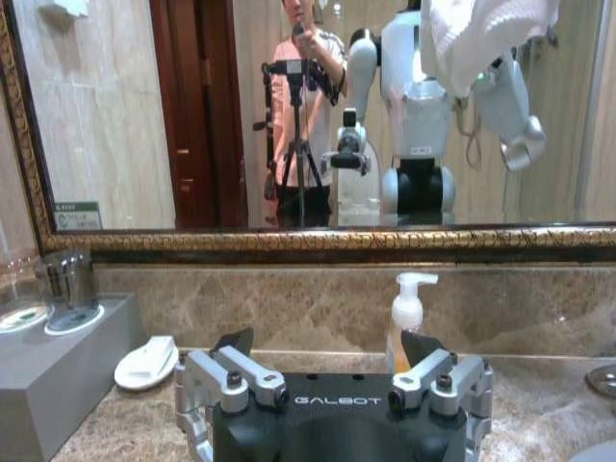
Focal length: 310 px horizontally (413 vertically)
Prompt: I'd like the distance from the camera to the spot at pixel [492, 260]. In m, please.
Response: Its depth is about 0.499 m.

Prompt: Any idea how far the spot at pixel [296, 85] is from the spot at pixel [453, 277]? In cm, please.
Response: ~117.5 cm

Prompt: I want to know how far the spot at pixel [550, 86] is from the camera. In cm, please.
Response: The spot at pixel [550, 86] sits about 229.2 cm away.

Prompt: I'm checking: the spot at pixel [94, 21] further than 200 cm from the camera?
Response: nope

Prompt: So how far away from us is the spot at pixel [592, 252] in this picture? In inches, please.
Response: Its depth is about 19.0 in.

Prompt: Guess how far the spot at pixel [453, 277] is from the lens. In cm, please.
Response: Approximately 51.1 cm.

